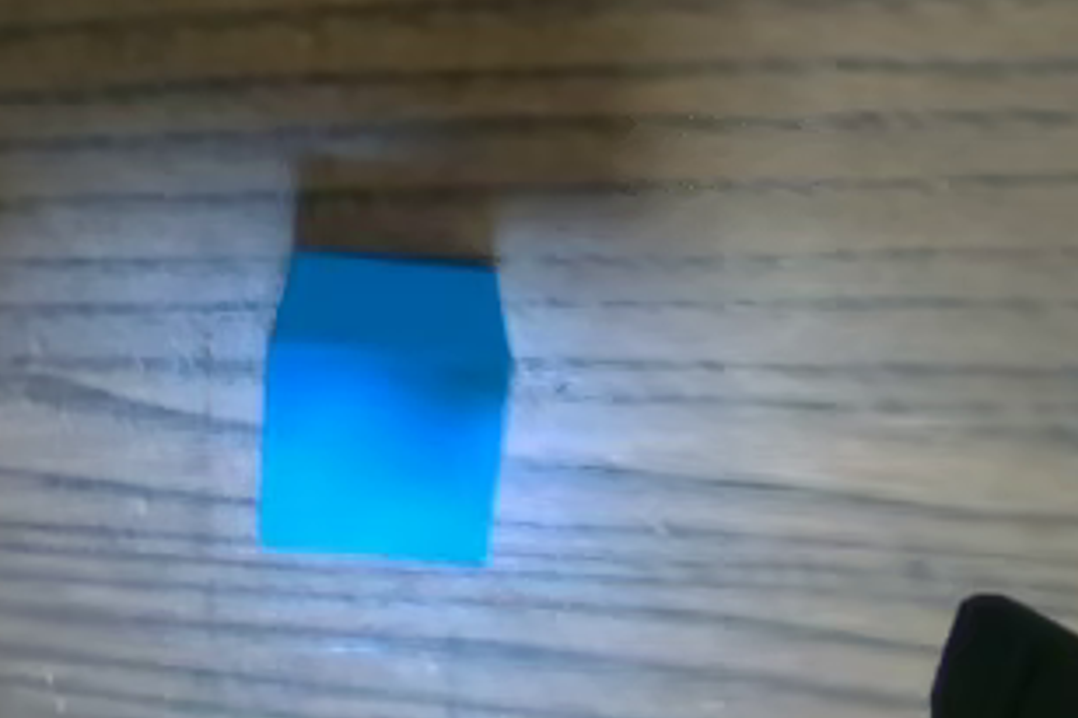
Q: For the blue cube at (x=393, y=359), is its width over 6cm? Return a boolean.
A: false
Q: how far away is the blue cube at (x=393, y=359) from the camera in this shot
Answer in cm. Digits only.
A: 12.2
